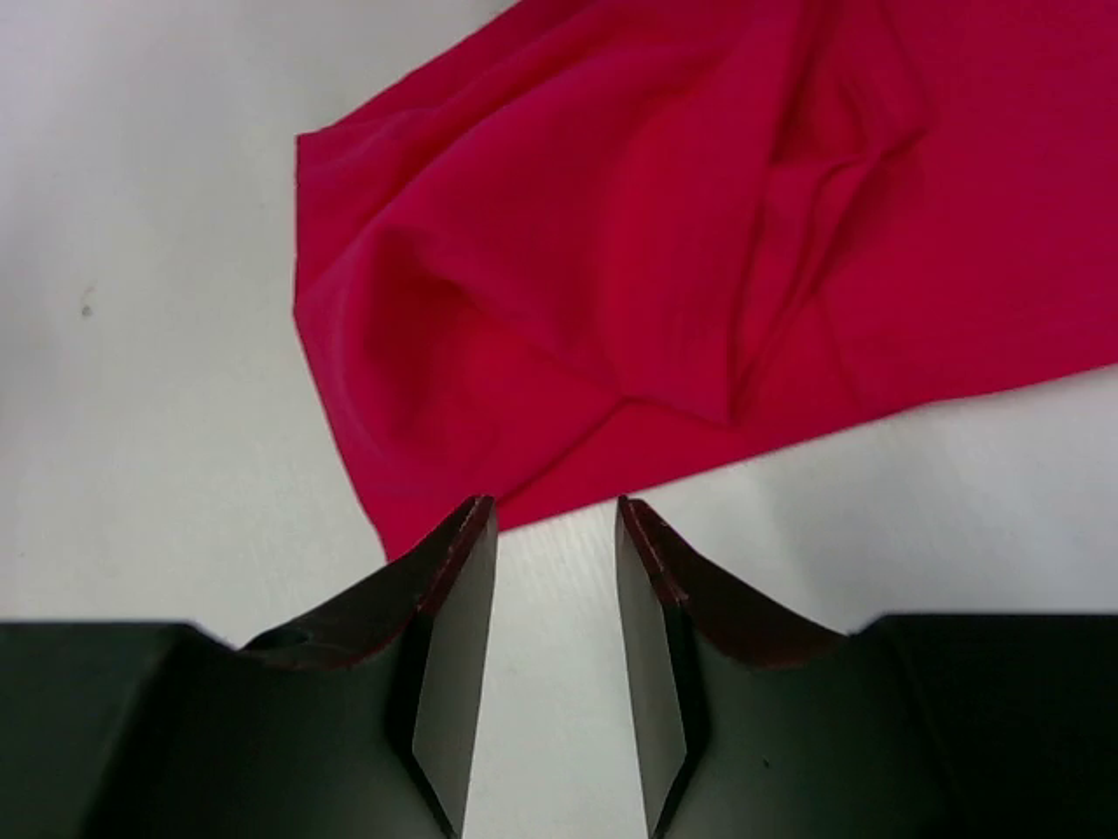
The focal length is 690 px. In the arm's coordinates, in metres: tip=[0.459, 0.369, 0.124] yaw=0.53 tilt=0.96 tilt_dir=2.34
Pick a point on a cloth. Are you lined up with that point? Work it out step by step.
Cloth: pixel (638, 243)
Spot straight below the gripper: (658, 492)
Offset right in the image ≈ -0.002 m
Offset up in the image ≈ 0.088 m
Image right, in the arm's axes = (cos(yaw), sin(yaw)) = (cos(0.53), sin(0.53)) = (0.863, 0.506)
Image up, in the arm's axes = (-sin(yaw), cos(yaw)) = (-0.506, 0.863)
Move = offset right × image right + offset up × image up = -0.002 × (0.863, 0.506) + 0.088 × (-0.506, 0.863) = (-0.046, 0.075) m
Target = tip + move = (0.459, 0.369) + (-0.046, 0.075) = (0.413, 0.444) m
Length of the move = √((-0.046)² + 0.075²) = 0.088 m
Lined up (within 0.02 m)? 0.088 ≥ 0.02, so no
